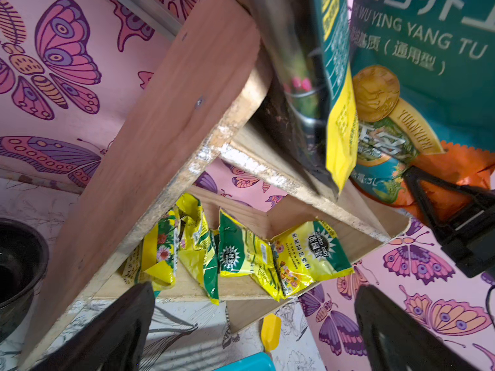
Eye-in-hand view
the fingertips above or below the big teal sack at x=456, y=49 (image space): below
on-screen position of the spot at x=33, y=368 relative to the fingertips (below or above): below
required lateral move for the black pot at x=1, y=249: left
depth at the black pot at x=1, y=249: 24.1 cm
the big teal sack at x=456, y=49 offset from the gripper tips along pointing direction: 11.5 cm
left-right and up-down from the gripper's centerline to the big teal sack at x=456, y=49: 14.5 cm to the right, 9.2 cm up
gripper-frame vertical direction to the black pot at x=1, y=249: down
